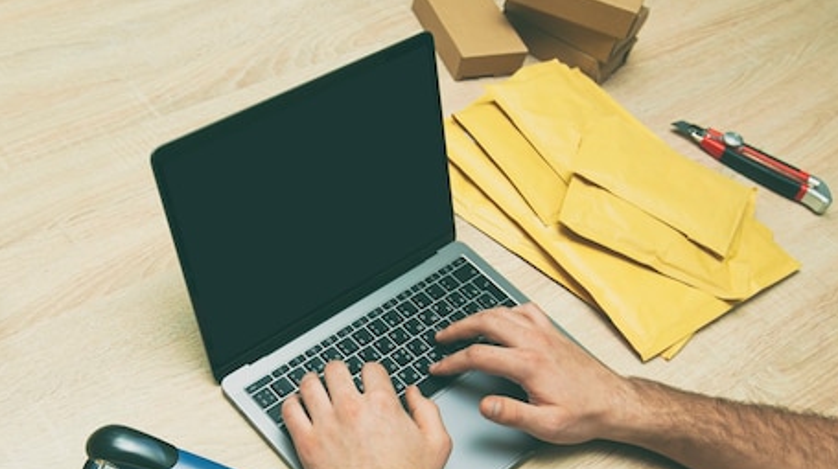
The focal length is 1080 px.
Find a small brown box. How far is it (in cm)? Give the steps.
Pixel: (573, 32)
Edge pixels: (505, 15), (632, 43)
Span in the image = √((632 - 505)² + (43 - 15)²) = 130 px
True span ≈ 13.0 cm
Distance = focal length × true span / span in the image = 1080 × 13.0 / 130 = 108.0 cm
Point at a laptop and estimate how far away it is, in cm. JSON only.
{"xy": [336, 254], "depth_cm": 84.3}
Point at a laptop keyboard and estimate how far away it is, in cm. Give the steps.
Pixel: (391, 335)
Edge pixels: (256, 401), (496, 285)
Span in the image = √((496 - 256)² + (401 - 285)²) = 267 px
True span ≈ 21.1 cm
Distance = focal length × true span / span in the image = 1080 × 21.1 / 267 = 85.3 cm
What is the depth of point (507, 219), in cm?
96.7
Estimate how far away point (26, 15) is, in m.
1.050
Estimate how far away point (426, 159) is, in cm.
86.5
